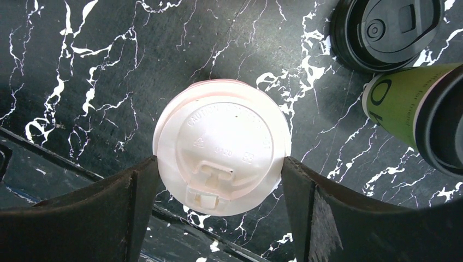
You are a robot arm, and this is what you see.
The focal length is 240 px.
> Loading items starting from the right side of the image, is the white lid located at (222, 139) loaded before or after the black lid located at (383, 30)?
(a) before
(b) after
b
> Sweeping your eyes right to left across the picture, which one do you see second, the black lid located at (383, 30) or the white lid located at (222, 139)?
(a) the black lid
(b) the white lid
b
> When handing tools across in bottom-to-top image order, which of the white lid located at (222, 139) or the black lid located at (383, 30) passes over last?
(a) the black lid
(b) the white lid
a
> If objects in the photo were listed from top to bottom, which of the black lid located at (383, 30) or the white lid located at (222, 139) would come later?
(a) the black lid
(b) the white lid
b
> A robot reported the black lid located at (383, 30) as the less distant object compared with the white lid located at (222, 139). Was that report accurate?
(a) yes
(b) no
b
